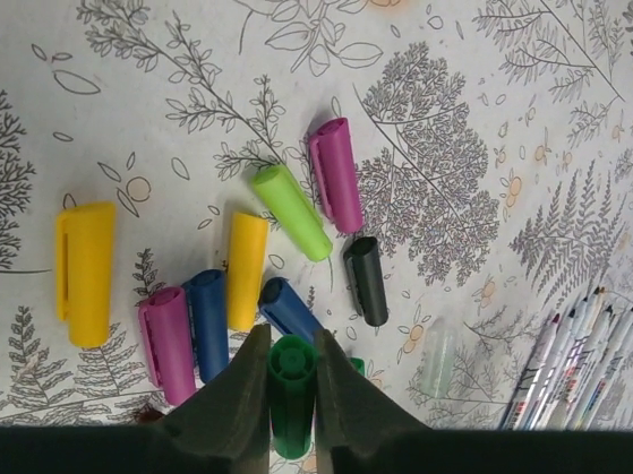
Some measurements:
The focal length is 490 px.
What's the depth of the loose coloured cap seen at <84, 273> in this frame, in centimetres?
13.1 cm.
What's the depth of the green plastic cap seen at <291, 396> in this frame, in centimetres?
11.6 cm.
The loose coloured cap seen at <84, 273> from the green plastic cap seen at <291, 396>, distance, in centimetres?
6.6 cm.
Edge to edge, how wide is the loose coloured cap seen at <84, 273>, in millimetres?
15 mm.
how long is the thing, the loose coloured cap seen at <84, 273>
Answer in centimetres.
4.1 cm.
